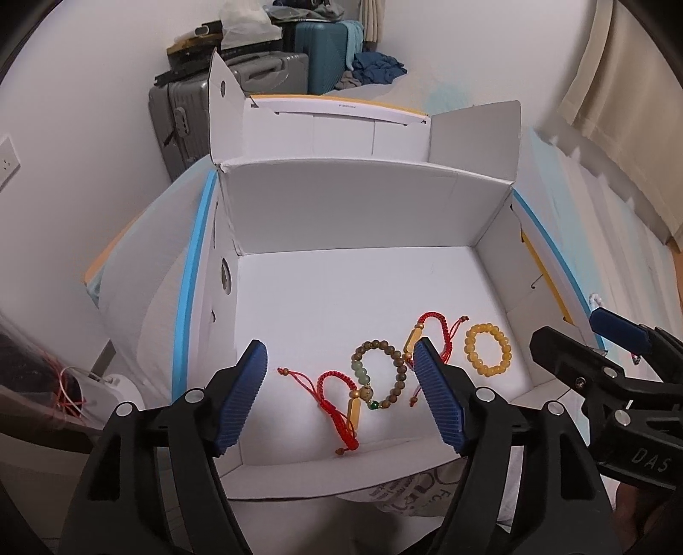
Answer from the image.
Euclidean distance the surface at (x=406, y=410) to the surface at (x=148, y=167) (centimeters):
87
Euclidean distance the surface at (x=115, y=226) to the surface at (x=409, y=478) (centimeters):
89
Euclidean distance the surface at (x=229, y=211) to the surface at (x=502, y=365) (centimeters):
34
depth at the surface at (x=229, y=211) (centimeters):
23
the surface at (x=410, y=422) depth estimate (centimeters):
21
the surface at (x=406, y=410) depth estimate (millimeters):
219
